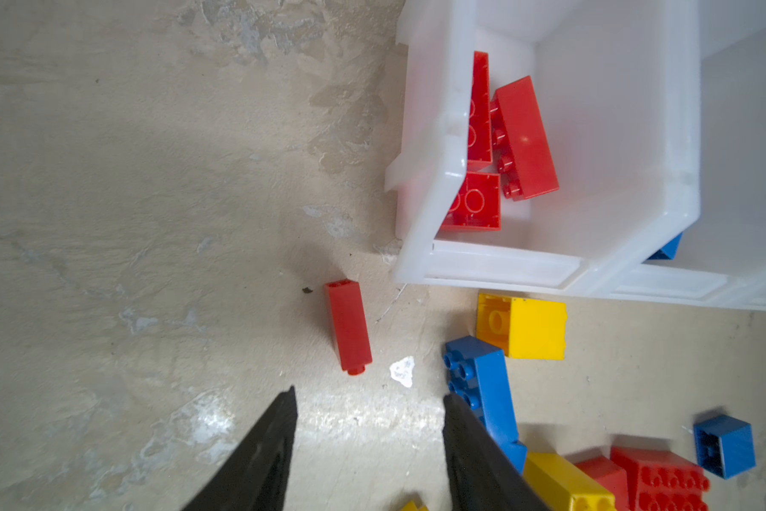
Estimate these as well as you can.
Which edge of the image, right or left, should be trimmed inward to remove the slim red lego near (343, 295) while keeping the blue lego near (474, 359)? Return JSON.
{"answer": "left"}
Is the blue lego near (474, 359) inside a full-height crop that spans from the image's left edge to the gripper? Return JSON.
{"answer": "no"}
